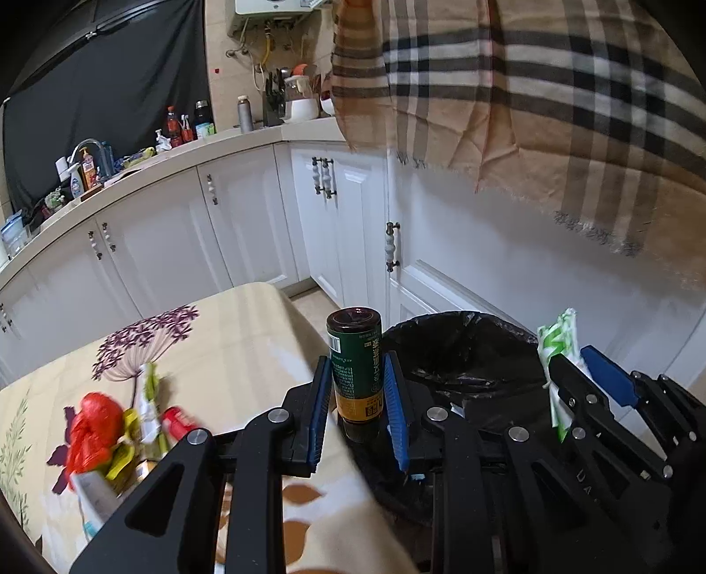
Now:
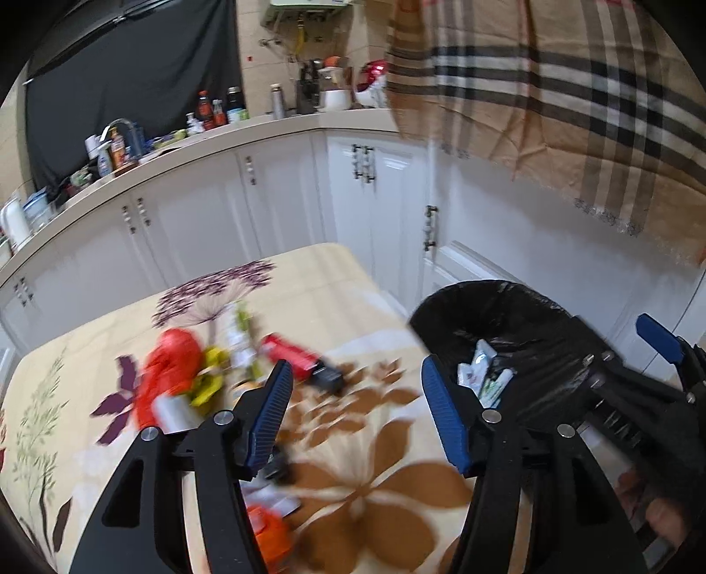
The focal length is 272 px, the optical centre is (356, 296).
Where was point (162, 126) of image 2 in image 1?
[132, 143]
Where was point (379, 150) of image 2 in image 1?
[338, 162]
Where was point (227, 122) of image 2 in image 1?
[196, 137]
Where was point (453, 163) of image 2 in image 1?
[413, 173]
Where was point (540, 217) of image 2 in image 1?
[514, 233]
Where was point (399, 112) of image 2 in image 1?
[347, 119]
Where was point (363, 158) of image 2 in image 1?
[323, 171]
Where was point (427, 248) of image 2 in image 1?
[391, 269]
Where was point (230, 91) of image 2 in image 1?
[198, 105]
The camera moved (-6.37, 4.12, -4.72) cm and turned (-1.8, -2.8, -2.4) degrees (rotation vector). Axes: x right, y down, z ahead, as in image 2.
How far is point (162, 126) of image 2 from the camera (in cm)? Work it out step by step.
Match in image 1: (132, 143)
Lens distortion: too large to triangulate
Depth ≈ 94.2 cm
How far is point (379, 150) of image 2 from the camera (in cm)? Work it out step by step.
Match in image 1: (338, 162)
Lens distortion: too large to triangulate
Depth ≈ 67.9 cm
